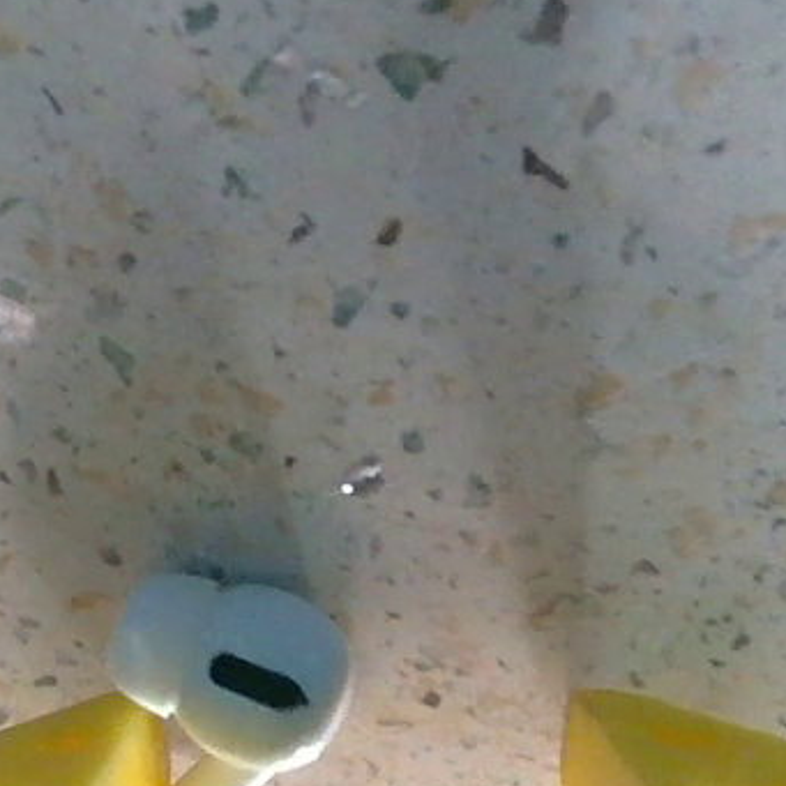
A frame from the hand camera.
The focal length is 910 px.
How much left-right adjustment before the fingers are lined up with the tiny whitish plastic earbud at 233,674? Looks like 0.012 metres left.
